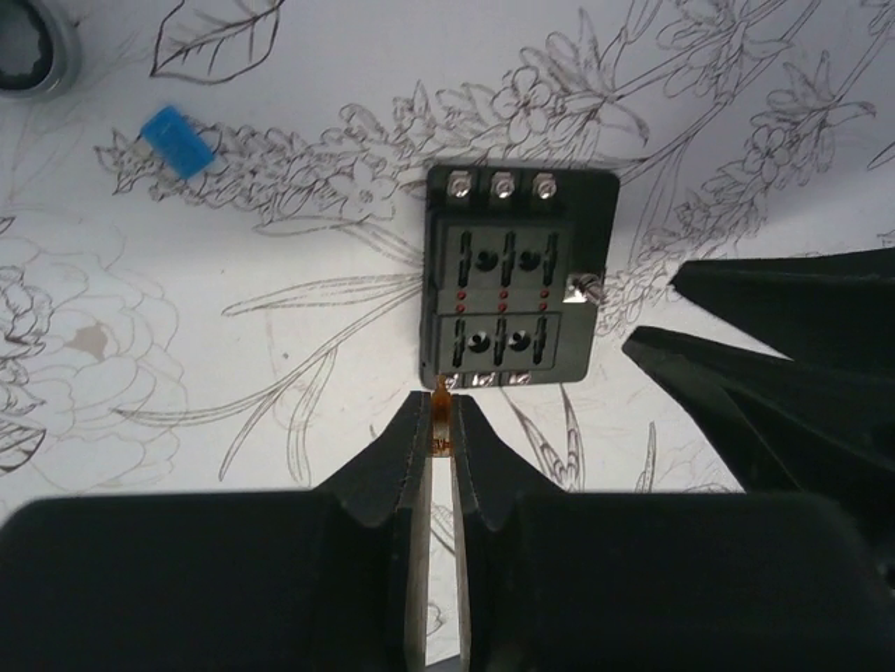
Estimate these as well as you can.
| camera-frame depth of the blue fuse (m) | 0.164 |
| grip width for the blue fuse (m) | 0.013 |
